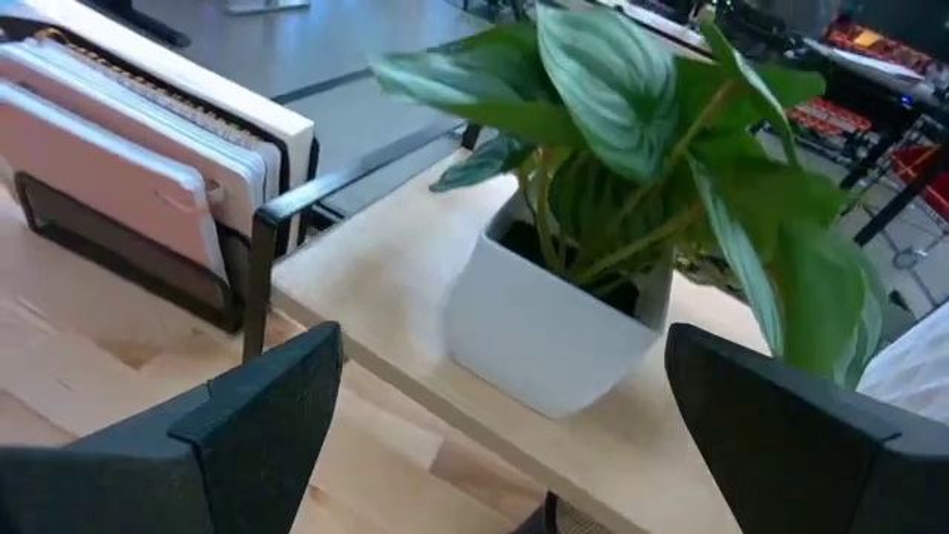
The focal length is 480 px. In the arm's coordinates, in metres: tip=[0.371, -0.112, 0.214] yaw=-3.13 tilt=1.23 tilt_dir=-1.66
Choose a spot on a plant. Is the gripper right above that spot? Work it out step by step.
Plant: pixel (650, 178)
Spot straight below the gripper: (439, 497)
Gap right in the image ≈ 0.038 m
Gap up in the image ≈ 0.054 m
Image right, in the arm's axes = (cos(yaw), sin(yaw)) = (cos(-3.13), sin(-3.13)) = (-1.000, -0.012)
Image up, in the arm's axes = (-sin(yaw), cos(yaw)) = (0.012, -1.000)
Move = gap right * image right + gap up * image up = 0.038 * (-1.000, -0.012) + 0.054 * (0.012, -1.000) = (-0.037, -0.054) m
Target = tip + move = (0.371, -0.112) + (-0.037, -0.054) = (0.334, -0.166) m
Distance to move = sqrt((-0.037)^2 + (-0.054)^2) = 0.065 m
Lined up (within 0.02 m)? 0.065 >= 0.02, so no
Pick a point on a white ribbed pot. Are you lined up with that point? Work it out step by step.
White ribbed pot: pixel (541, 340)
Spot straight below the gripper: (439, 497)
Gap right in the image ≈ 0.029 m
Gap up in the image ≈ 0.047 m
Image right, in the arm's axes = (cos(yaw), sin(yaw)) = (cos(-3.13), sin(-3.13)) = (-1.000, -0.012)
Image up, in the arm's axes = (-sin(yaw), cos(yaw)) = (0.012, -1.000)
Move = gap right * image right + gap up * image up = 0.029 * (-1.000, -0.012) + 0.047 * (0.012, -1.000) = (-0.028, -0.047) m
Target = tip + move = (0.371, -0.112) + (-0.028, -0.047) = (0.343, -0.159) m
Distance to move = sqrt((-0.028)^2 + (-0.047)^2) = 0.055 m
Lined up (within 0.02 m)? 0.055 >= 0.02, so no
